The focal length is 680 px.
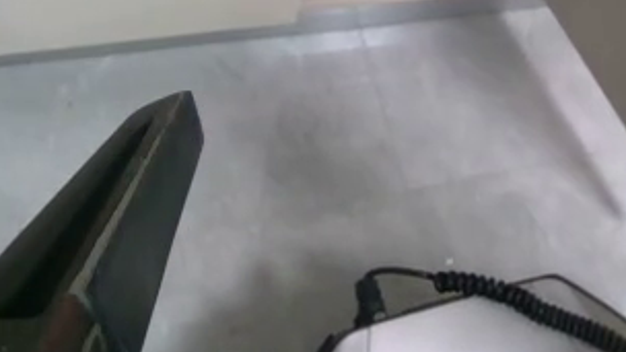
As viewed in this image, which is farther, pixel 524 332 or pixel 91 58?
pixel 91 58

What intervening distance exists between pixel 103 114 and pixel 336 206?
1.061 ft

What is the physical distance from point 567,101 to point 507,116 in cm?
11.3

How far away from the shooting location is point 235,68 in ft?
3.133

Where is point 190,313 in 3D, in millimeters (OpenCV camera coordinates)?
(-143, 164, 844)

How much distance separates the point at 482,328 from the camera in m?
0.620

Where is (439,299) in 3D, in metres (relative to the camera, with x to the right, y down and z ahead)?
(0.124, 0.119, 0.645)

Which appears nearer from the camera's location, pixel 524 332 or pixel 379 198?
pixel 524 332

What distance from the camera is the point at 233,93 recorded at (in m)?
0.944

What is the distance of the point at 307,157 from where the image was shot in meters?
0.933

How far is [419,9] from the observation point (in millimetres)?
1008

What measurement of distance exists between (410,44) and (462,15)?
0.108m

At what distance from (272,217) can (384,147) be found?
0.618 feet

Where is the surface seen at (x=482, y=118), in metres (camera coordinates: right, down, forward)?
(0.259, -0.088, 0.994)

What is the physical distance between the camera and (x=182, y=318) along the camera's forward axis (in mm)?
842

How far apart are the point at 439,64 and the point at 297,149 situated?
10.46 inches

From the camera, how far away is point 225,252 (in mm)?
875

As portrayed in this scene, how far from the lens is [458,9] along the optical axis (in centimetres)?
102.7

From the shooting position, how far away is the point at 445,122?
3.223ft

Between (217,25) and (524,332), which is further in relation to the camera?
(217,25)

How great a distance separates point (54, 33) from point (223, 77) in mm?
232
